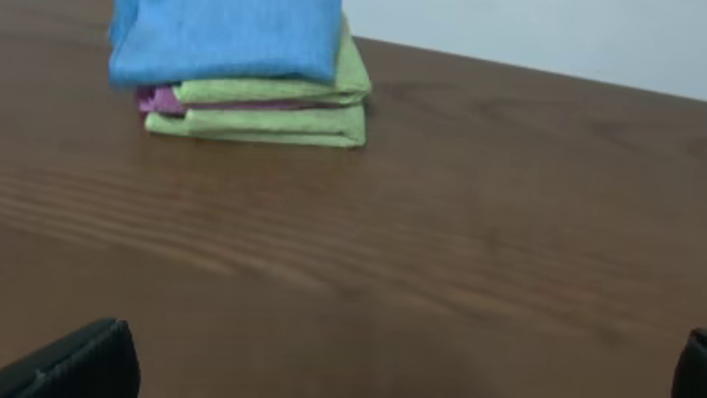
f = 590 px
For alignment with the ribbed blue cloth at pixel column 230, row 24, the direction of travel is left.
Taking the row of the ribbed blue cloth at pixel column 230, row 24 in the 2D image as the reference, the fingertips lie below it.
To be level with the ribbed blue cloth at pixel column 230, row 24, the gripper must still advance 36.3 centimeters.
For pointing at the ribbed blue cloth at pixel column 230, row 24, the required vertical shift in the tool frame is down.
